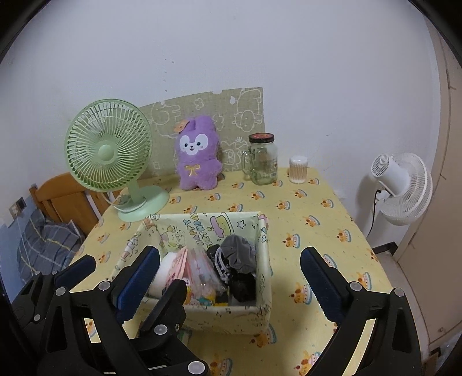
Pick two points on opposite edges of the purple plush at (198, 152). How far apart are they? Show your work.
Actual span ≈ 12.0 cm
Opposite edges: (177, 154), (217, 152)
Span in pixels = √((217 - 177)² + (154 - 152)²) = 40 px
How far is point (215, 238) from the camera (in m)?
0.284
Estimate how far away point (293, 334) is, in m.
0.177
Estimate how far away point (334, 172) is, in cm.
61.1
